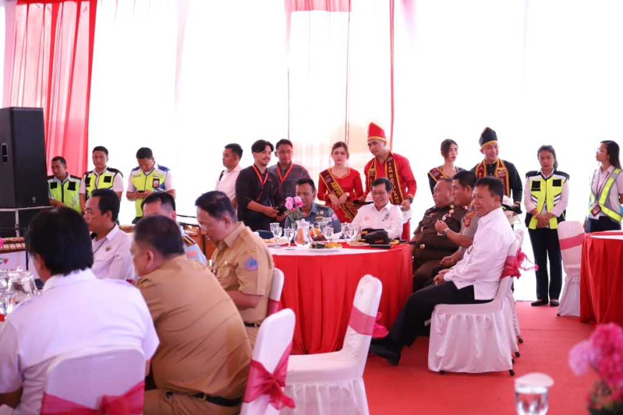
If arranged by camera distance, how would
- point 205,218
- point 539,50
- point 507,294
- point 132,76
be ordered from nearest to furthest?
point 205,218
point 507,294
point 539,50
point 132,76

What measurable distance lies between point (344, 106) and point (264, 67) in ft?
3.85

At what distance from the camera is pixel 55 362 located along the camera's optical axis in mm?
1703

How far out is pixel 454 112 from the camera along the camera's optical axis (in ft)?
24.0

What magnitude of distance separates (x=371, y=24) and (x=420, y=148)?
145cm

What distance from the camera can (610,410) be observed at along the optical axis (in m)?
1.19

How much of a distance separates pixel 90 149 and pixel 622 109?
6359mm

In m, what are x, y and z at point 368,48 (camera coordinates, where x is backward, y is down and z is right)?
(-7.45, -1.72, 0.62)

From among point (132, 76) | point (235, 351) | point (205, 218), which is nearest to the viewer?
point (235, 351)

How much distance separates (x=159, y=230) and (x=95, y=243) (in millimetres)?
1213

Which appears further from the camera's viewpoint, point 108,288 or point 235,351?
point 235,351

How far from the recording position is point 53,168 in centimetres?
812

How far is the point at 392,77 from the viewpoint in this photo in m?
7.37

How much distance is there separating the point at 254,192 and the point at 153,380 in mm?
3772

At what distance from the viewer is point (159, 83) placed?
8.55m

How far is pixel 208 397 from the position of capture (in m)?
2.29

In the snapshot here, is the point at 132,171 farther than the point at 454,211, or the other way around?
the point at 132,171

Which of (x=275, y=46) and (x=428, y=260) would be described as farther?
(x=275, y=46)

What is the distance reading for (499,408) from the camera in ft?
12.0

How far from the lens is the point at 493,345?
4.27 m

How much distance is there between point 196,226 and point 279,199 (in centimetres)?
81

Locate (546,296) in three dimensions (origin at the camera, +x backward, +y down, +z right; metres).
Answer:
(-6.36, 0.83, 2.18)

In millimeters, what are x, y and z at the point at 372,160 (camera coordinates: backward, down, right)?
(-6656, -452, 593)
